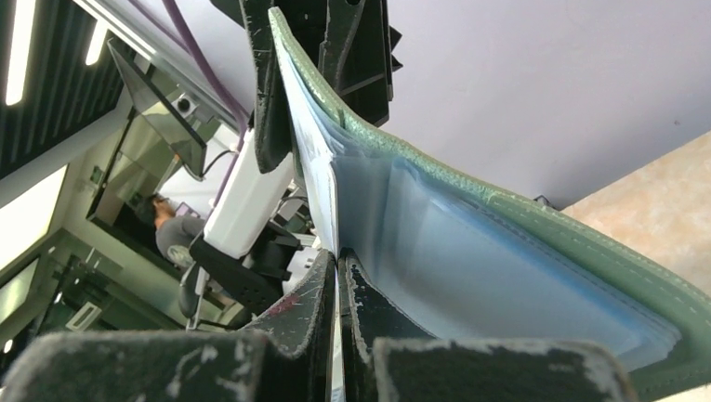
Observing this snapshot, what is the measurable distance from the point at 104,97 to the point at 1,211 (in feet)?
4.732

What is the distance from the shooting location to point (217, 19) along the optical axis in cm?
65.6

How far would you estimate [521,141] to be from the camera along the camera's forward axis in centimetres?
65.2

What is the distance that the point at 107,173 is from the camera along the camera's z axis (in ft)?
15.342

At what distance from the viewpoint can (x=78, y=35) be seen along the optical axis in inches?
121.72

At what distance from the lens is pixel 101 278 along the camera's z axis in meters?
4.880

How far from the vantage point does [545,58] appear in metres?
0.566

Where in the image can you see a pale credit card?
(335, 345)

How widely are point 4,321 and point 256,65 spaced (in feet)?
19.897

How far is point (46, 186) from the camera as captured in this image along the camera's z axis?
4.025 meters

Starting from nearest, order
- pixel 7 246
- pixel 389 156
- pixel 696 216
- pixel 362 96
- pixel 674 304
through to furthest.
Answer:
pixel 674 304 → pixel 389 156 → pixel 362 96 → pixel 696 216 → pixel 7 246

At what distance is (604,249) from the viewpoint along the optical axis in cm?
10.3

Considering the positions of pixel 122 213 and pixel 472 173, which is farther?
pixel 122 213

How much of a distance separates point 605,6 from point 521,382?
624mm

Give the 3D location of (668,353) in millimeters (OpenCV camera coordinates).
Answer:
(81, 40, 104)

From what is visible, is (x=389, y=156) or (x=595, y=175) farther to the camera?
(x=595, y=175)

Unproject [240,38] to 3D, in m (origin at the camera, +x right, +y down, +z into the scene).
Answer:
(-0.193, -0.272, 0.666)

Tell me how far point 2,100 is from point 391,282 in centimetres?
381.4
